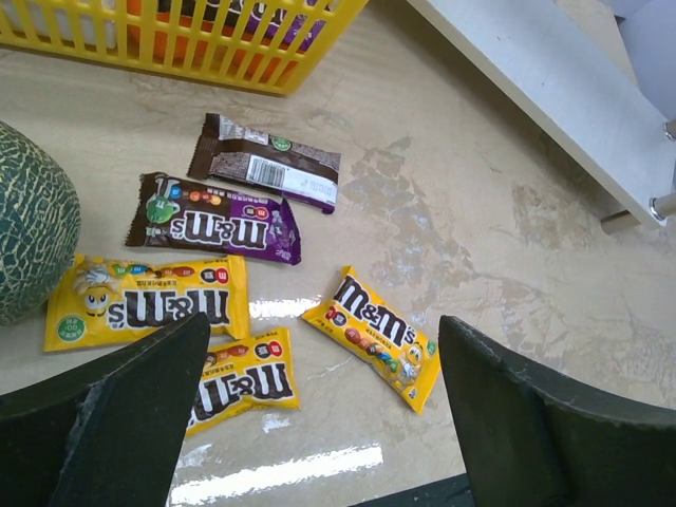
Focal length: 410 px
What is the lateral distance, with direction, from the gripper tips to the yellow packet at pixel column 107, row 301? Roughly is fine. Answer: Left: 6 inches
What is the separation between the fingertips and the purple packet at pixel column 182, row 213? Roughly is fine. Answer: 8 inches
What forward advance puts the fingertips level with the yellow packet at pixel column 107, row 301? Roughly is fine. Answer: 3 inches
